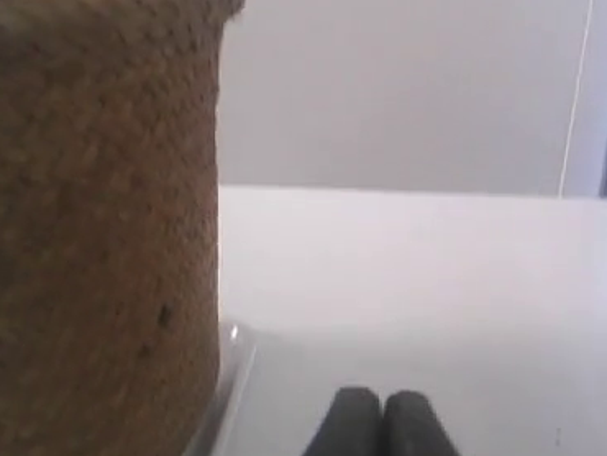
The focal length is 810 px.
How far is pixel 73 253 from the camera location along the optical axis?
289mm

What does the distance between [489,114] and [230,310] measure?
0.713 metres

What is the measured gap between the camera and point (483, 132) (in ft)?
3.788

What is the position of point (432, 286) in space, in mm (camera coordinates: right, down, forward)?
(91, 41, 565)

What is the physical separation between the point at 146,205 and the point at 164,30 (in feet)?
0.223

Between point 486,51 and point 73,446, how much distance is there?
0.916 metres

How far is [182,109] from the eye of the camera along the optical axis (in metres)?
0.314

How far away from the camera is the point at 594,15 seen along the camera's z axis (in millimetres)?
1093

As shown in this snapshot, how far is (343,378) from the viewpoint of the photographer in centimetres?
46.4

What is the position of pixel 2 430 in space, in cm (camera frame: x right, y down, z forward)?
(-10.7, 7.3, 30.3)

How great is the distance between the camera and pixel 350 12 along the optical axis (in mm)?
1069

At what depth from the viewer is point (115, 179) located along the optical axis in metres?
0.293

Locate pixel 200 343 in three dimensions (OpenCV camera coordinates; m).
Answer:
(-0.047, 0.054, 0.381)

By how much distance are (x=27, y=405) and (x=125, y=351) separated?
0.039 meters

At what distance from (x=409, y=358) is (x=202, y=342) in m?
0.150

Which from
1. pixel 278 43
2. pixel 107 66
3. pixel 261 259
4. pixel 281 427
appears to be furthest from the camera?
pixel 278 43

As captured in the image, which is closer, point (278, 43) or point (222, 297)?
point (222, 297)

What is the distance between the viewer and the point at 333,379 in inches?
18.29

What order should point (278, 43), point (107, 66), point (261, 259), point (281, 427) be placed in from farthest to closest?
1. point (278, 43)
2. point (261, 259)
3. point (281, 427)
4. point (107, 66)

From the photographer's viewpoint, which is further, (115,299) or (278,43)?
(278,43)

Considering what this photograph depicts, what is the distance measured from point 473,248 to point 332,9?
54.6 centimetres

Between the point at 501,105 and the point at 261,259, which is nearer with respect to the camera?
the point at 261,259

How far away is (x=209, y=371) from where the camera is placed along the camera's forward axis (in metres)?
0.403
